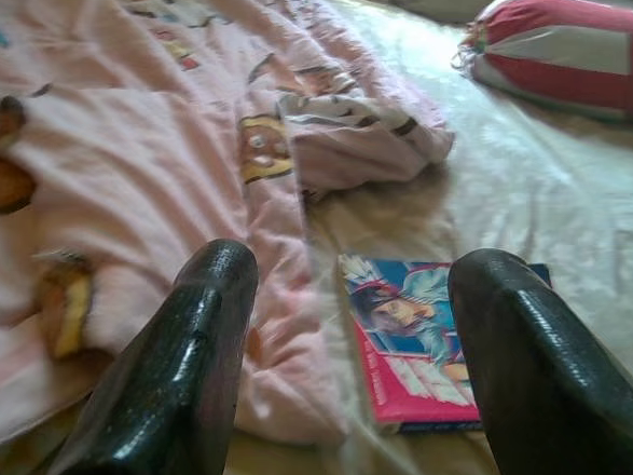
What's the camera depth reading for the surface at 439,433 in mm?
286 mm
Figure out whether the surface at 439,46 or the surface at 289,342 is nearer the camera.
the surface at 289,342
which is deeper the surface at 482,182 or the surface at 511,36
the surface at 511,36
Estimate depth: the surface at 348,306. (in mm)
344 mm
Looking at this photo, what's the depth of the surface at 135,92 in mm?
389 mm
